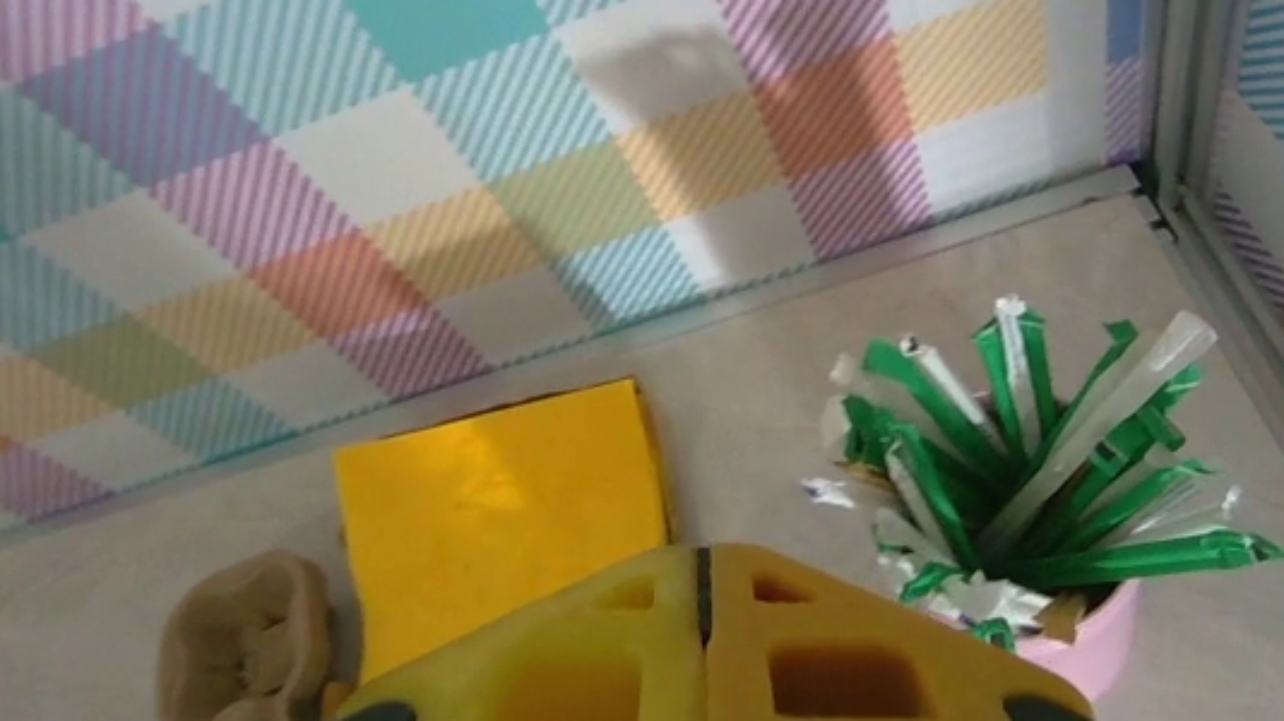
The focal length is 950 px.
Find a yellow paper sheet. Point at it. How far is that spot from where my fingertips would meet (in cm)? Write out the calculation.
Where the fingertips would meet: pixel (706, 599), depth ~ 9.3 cm
Yellow paper sheet: pixel (474, 515), depth ~ 59.5 cm
Forward = object depth - fingertip depth = 59.5 - 9.3 = 50.2 cm
Right of the fingertips ~ -13.8 cm
Down from the fingertips ~ 13.7 cm
Distance = sqrt(forward**2 + right**2 + down**2) = sqrt(50.2**2 + (-13.8)**2 + 13.7**2) = 53.8 cm
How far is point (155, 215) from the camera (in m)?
0.561
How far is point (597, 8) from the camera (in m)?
0.502
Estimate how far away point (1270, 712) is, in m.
0.446
